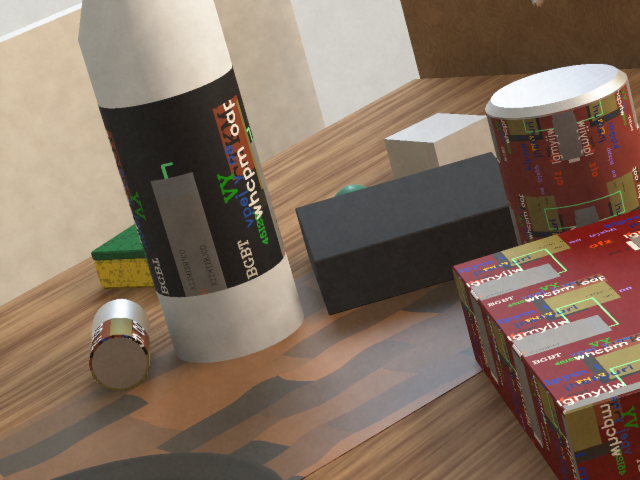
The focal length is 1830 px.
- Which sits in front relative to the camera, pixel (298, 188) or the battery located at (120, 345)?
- the battery located at (120, 345)
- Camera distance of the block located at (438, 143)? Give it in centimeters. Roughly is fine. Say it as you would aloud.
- one hundred nineteen centimetres
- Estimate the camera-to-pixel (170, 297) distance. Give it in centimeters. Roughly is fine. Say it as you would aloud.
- one hundred one centimetres
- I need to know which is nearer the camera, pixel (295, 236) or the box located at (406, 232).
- the box located at (406, 232)
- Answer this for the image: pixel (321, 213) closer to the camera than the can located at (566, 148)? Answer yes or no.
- no
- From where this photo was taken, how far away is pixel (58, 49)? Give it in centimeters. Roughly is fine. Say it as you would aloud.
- one hundred forty centimetres
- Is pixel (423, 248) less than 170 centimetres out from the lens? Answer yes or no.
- yes
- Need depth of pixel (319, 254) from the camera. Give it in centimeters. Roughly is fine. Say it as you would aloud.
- one hundred three centimetres
